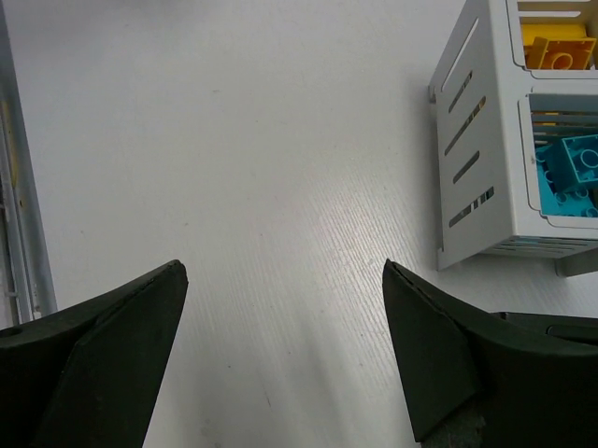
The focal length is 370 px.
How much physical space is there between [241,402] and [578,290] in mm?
297

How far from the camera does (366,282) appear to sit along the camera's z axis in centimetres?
31.8

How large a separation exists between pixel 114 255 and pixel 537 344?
0.348m

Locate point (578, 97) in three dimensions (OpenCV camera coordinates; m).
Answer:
(0.163, -0.077, 0.211)

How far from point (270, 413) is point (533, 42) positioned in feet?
1.139

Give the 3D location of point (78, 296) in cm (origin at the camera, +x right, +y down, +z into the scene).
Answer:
(-20.2, 6.1, 33.2)

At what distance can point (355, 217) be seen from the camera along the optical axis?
334mm

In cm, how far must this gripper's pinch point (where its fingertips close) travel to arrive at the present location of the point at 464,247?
16.5

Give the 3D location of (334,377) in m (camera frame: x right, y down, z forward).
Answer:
(0.029, 0.121, 0.299)

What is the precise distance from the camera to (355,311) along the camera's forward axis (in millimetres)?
312

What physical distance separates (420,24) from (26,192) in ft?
1.453

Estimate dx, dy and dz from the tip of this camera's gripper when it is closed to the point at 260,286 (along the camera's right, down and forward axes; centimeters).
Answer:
(-2.8, 3.3, 17.3)

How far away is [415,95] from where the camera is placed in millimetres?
363

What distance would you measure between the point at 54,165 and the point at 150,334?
1.119 feet

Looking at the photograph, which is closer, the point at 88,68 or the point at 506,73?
the point at 506,73

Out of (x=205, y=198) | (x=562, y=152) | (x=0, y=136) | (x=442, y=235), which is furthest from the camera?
(x=0, y=136)

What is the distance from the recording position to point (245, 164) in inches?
13.98

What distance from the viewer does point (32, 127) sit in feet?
1.261

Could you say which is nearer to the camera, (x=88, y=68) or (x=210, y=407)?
(x=210, y=407)

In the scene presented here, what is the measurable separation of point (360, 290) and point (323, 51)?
0.251m

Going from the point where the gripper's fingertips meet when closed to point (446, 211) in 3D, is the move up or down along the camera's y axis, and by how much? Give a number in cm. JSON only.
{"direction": "up", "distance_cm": 3.1}

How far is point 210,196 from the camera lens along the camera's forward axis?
349mm

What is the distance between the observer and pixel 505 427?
6.6 centimetres

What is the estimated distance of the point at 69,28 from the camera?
1.366 feet

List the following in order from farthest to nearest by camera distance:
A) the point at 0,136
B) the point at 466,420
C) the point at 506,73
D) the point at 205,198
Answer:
the point at 0,136
the point at 205,198
the point at 506,73
the point at 466,420

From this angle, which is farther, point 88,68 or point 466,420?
point 88,68

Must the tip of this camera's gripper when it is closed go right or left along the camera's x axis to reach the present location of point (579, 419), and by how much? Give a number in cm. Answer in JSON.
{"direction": "right", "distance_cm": 4.5}
